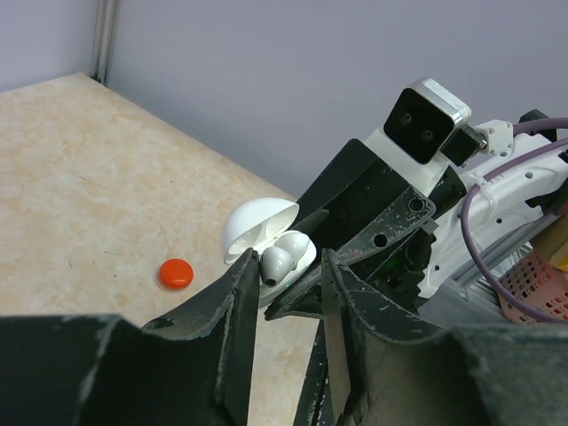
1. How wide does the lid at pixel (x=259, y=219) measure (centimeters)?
~2.0 centimeters
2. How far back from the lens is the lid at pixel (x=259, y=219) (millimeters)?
~151 millimeters
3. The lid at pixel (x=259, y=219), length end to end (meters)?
~0.037 meters
